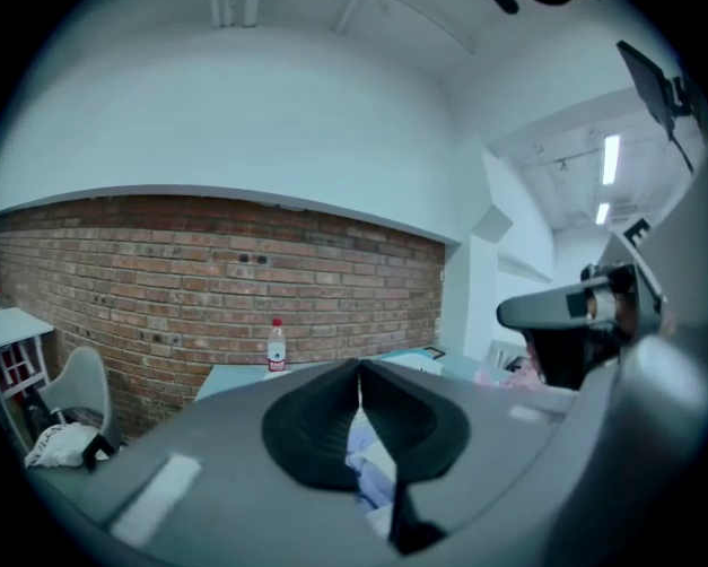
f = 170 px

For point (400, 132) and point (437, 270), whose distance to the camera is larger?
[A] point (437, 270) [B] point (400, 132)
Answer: [A] point (437, 270)
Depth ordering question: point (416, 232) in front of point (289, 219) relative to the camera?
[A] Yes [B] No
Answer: [B] No
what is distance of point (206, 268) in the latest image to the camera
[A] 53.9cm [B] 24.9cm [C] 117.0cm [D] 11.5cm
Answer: [A] 53.9cm
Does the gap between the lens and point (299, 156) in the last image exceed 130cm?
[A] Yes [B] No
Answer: [B] No
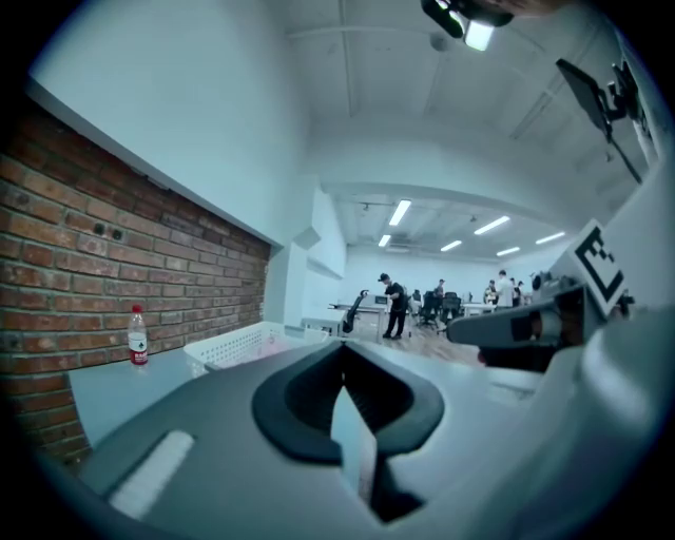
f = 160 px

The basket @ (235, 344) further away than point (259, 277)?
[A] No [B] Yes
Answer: [A] No
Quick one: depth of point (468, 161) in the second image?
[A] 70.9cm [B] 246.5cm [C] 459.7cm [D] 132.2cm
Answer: [D] 132.2cm
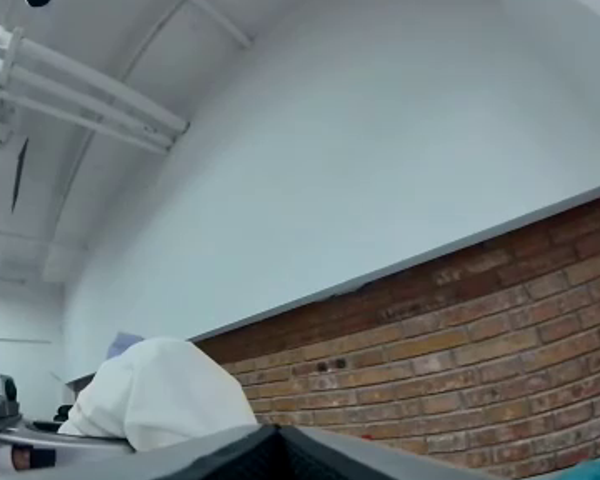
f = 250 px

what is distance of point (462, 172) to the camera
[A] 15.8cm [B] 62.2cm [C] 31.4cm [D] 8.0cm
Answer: [B] 62.2cm
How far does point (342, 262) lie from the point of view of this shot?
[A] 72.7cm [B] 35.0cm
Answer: [A] 72.7cm
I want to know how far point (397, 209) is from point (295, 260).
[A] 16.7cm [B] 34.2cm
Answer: [B] 34.2cm
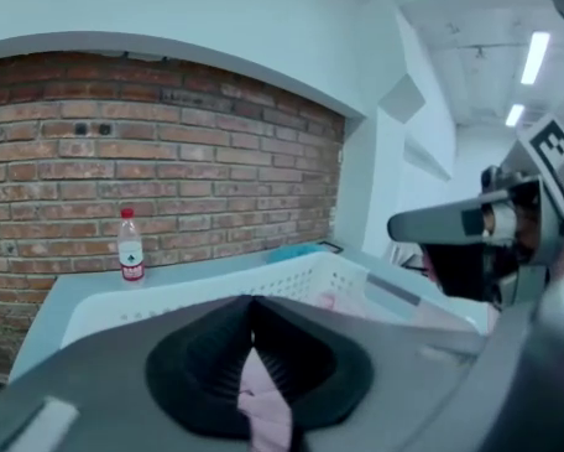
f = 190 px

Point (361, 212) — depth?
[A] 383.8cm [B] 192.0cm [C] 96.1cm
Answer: [C] 96.1cm
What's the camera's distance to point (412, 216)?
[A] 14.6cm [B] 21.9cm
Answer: [A] 14.6cm
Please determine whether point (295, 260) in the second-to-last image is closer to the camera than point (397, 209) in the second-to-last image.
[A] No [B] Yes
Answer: [A] No
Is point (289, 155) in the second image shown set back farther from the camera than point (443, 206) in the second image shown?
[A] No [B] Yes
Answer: [A] No
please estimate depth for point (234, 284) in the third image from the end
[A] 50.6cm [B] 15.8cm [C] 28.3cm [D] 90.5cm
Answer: [D] 90.5cm
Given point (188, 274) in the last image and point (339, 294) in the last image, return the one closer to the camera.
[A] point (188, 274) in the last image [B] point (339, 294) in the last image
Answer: [B] point (339, 294) in the last image
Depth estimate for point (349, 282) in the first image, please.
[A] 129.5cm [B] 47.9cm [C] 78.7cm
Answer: [C] 78.7cm
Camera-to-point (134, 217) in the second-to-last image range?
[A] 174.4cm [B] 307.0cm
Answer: [A] 174.4cm
